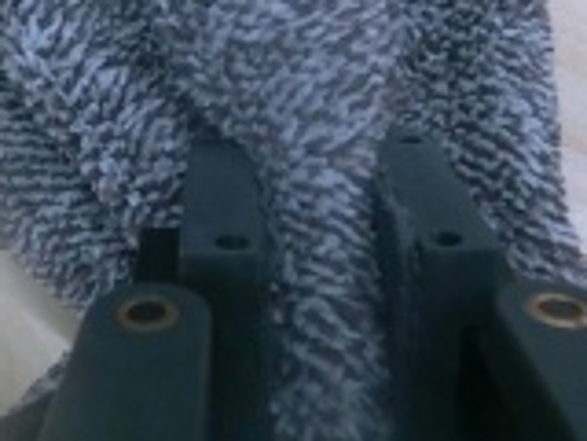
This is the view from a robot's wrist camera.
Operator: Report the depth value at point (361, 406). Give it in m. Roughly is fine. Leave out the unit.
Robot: 0.08
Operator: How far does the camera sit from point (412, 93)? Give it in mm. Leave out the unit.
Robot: 100
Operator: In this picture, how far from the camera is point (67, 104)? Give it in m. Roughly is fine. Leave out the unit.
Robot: 0.09
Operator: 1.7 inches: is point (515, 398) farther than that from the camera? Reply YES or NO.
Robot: YES
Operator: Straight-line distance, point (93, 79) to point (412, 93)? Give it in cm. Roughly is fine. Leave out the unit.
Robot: 4
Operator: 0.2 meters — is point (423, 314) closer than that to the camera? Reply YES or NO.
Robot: YES
